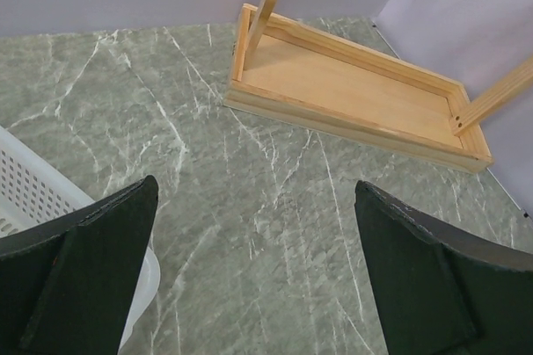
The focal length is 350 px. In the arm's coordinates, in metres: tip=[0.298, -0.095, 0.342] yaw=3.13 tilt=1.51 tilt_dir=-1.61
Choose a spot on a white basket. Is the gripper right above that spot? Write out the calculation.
White basket: pixel (30, 192)
Going straight down, the gripper lands at: (166, 315)
Error right in the image ≈ -0.166 m
Error up in the image ≈ 0.095 m
Image right, in the arm's axes = (cos(yaw), sin(yaw)) = (cos(3.13), sin(3.13)) = (-1.000, 0.012)
Image up, in the arm's axes = (-sin(yaw), cos(yaw)) = (-0.012, -1.000)
Move = error right × image right + error up × image up = -0.166 × (-1.000, 0.012) + 0.095 × (-0.012, -1.000) = (0.165, -0.097) m
New position = tip + move = (0.298, -0.095) + (0.165, -0.097) = (0.463, -0.192) m
Distance to move = √(0.165² + (-0.097)²) = 0.191 m
Lined up (within 0.02 m)? 0.191 ≥ 0.02, so no
